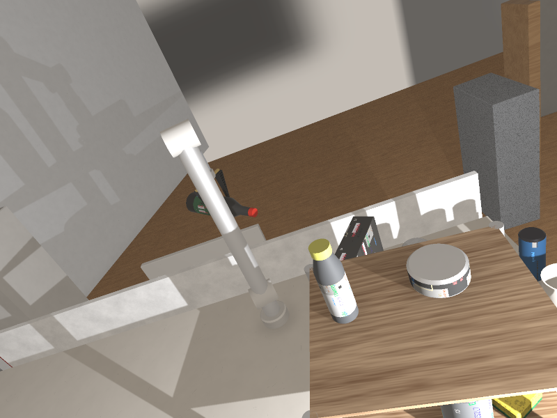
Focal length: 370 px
- Checking: how far is the can near (532, 249) from my camera right now? Spell it out.
- eighty-five centimetres
- What's the range from the camera to the spot at pixel (300, 330)? Spell it out.
- one hundred three centimetres
- If you measured from the camera, would the spot at pixel (553, 238) or the spot at pixel (510, 261) be closer?
- the spot at pixel (510, 261)
- Is the bottle near (333, 282) nearer the camera than the spot at pixel (390, 213), or is it the reverse?
- the bottle near (333, 282)
- Find the depth of the spot at pixel (422, 274). Spell it out.
- fifty-three centimetres
